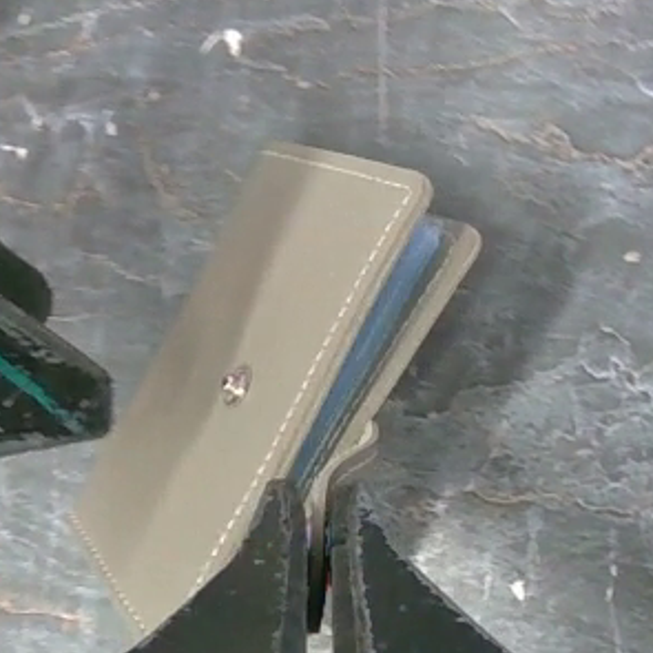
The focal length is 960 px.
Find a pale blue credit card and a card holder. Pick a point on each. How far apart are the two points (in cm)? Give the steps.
Pale blue credit card: at (412, 266), depth ≈ 18.0 cm
Card holder: at (315, 304), depth ≈ 18.1 cm
Offset in the image plane ≈ 2.0 cm
Depth offset = 18.1 - 18.0 = 0.1 cm
Total distance = √(offset in the image plane² + depth offset²) = √(2.0² + 0.1²) = 2.0 cm
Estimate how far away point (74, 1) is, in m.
0.28
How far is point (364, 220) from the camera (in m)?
0.18
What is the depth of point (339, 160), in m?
0.19
